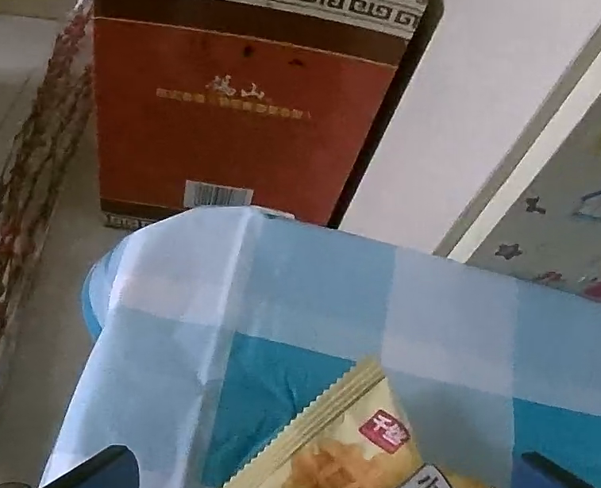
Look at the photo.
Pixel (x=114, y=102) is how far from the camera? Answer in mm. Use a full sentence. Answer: Looking through the camera, pixel (x=114, y=102) is about 406 millimeters away.
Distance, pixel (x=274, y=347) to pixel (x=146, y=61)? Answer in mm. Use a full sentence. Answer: The estimated distance from pixel (x=146, y=61) to pixel (x=274, y=347) is 256 millimeters.
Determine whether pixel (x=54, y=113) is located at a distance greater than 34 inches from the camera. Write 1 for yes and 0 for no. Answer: 0
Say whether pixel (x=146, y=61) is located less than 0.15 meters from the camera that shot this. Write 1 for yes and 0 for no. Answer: 0
